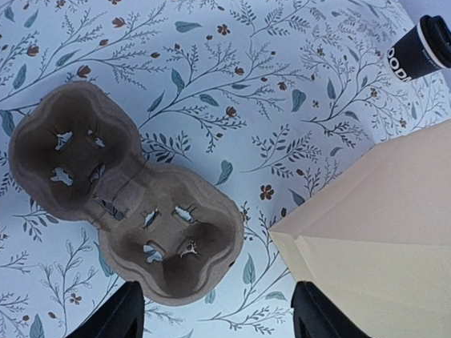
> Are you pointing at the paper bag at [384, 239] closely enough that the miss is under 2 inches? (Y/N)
N.
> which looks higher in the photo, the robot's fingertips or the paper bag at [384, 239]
The paper bag at [384, 239].
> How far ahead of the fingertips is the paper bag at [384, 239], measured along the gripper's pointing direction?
About 0.034 metres.
